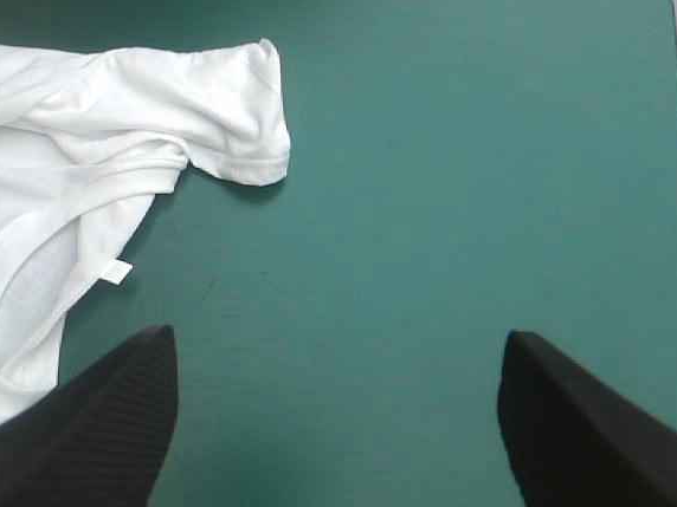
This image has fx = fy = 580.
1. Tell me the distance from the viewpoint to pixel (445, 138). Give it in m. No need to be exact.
0.47 meters.
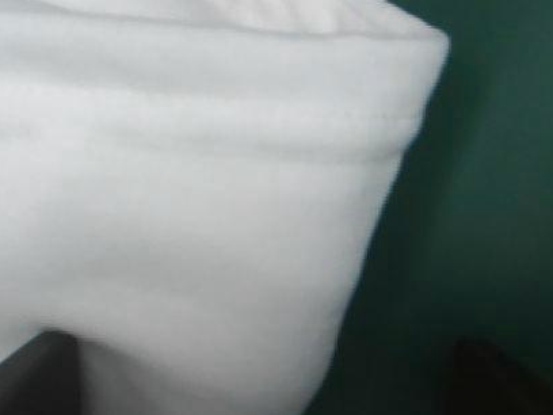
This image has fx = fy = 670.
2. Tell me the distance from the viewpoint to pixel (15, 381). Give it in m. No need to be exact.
0.10 meters.
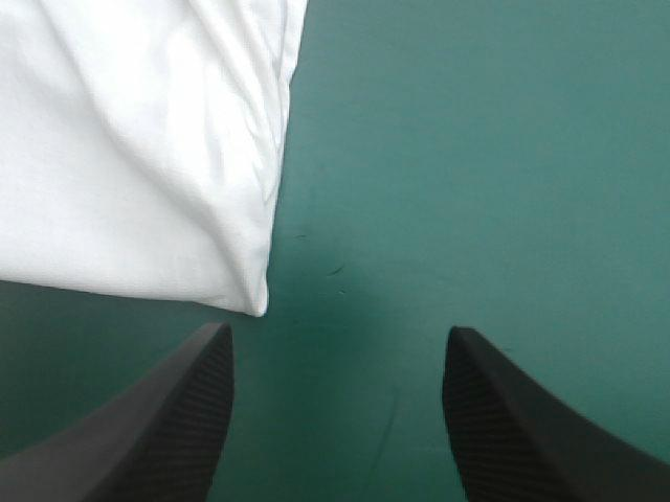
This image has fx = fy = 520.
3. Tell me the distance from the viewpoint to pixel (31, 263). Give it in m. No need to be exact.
0.22 meters.
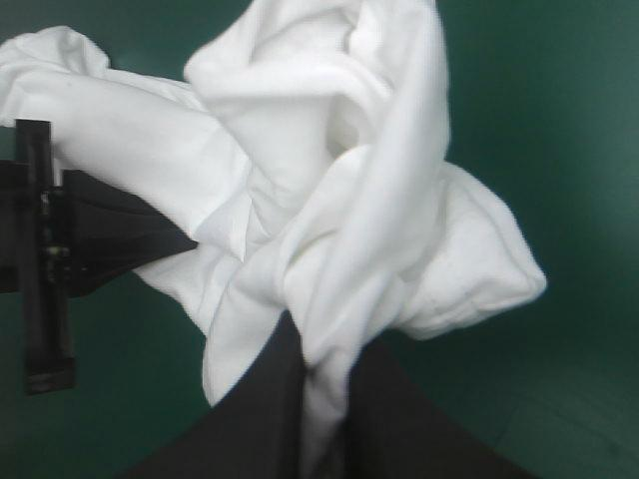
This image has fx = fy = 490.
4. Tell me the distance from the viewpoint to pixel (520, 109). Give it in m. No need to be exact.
0.18 meters.
